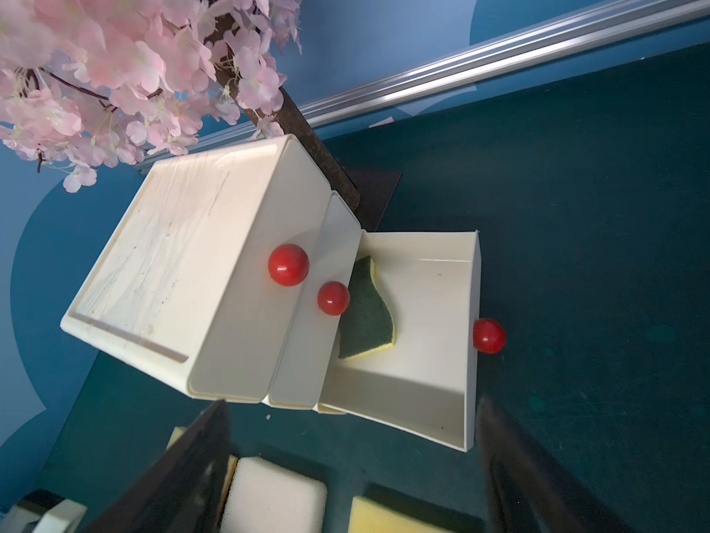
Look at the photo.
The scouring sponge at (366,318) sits 36.2 centimeters from the camera.
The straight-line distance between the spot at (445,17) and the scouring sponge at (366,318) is 40.1 centimeters.
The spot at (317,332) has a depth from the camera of 28.5 centimeters.
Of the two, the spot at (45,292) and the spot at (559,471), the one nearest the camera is the spot at (559,471).
